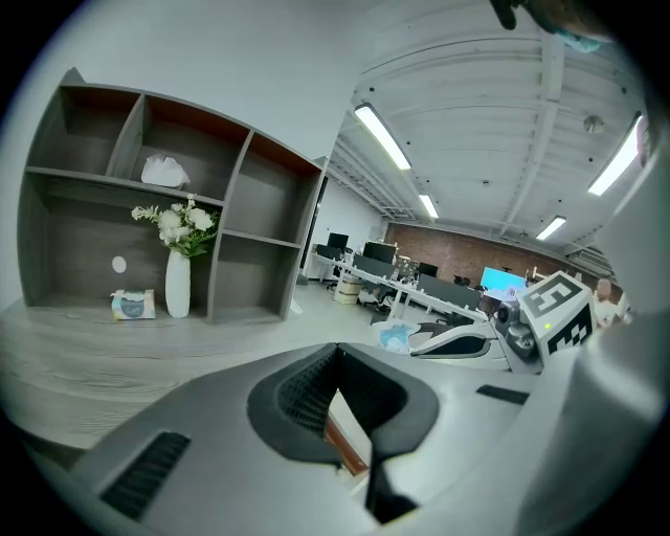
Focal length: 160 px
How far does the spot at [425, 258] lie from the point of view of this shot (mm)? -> The depth is 4925 millimeters.
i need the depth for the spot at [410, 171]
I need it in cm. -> Close to 274.3 centimeters.
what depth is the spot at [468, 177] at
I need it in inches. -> Estimated at 86.0 inches.
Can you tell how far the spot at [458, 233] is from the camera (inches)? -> The spot at [458, 233] sits about 167.5 inches away.
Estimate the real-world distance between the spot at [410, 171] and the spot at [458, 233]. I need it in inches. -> ~115.6 inches
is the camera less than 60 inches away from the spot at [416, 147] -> No
